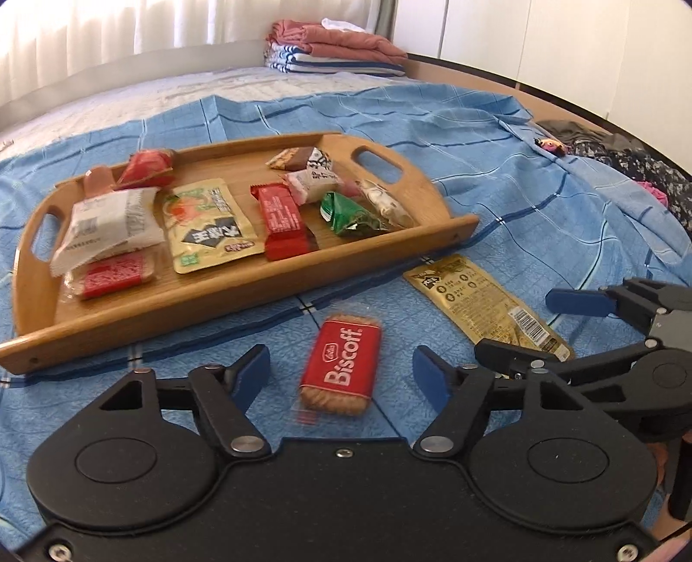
the spot at (600, 284) to the spot at (283, 344) dist (metres) = 0.29
the spot at (600, 284) depth from viewpoint (metres) = 0.24
the spot at (616, 202) distance from lens (metres) = 0.40
the spot at (283, 344) camera range (metres) = 0.17
